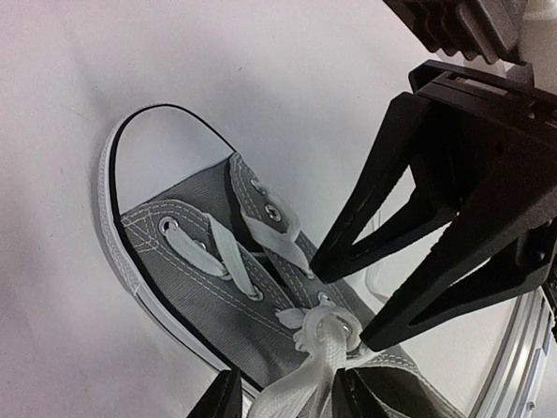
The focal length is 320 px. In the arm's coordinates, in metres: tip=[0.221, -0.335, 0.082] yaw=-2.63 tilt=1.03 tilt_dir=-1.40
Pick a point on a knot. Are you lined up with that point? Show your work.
Knot: at (323, 330)
Going straight down, the gripper lands at: (271, 380)
Gap right in the picture ≈ 0.014 m
Gap up in the picture ≈ 0.019 m
Picture right, in the arm's axes = (cos(yaw), sin(yaw)) = (cos(-2.63), sin(-2.63)) = (-0.872, -0.490)
Picture up, in the arm's axes = (-sin(yaw), cos(yaw)) = (0.490, -0.872)
Move = gap right * picture right + gap up * picture up = 0.014 * (-0.872, -0.490) + 0.019 * (0.490, -0.872) = (-0.003, -0.023) m
Target = tip + move = (0.221, -0.335) + (-0.003, -0.023) = (0.218, -0.358) m
Distance to move = sqrt((-0.003)^2 + (-0.023)^2) = 0.023 m
Lined up (within 0.02 m)? 0.023 >= 0.02, so no
